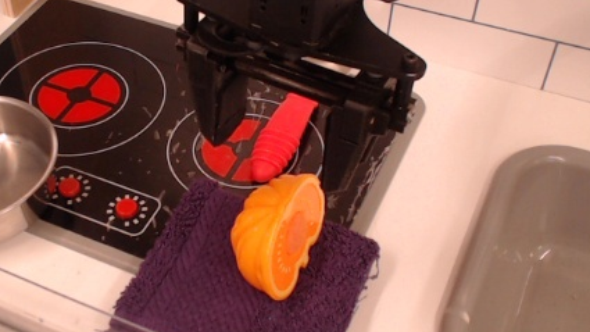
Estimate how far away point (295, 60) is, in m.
0.331
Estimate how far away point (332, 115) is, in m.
0.315
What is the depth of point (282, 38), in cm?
31.0
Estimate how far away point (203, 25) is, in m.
0.335
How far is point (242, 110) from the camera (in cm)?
37.4
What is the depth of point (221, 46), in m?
0.337
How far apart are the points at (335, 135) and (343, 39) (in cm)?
3.6
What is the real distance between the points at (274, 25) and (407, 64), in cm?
5.0
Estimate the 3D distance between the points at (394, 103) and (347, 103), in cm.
1.8
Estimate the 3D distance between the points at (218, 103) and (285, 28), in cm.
5.4
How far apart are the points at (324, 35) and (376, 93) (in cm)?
2.9
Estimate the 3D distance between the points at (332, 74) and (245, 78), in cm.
5.0
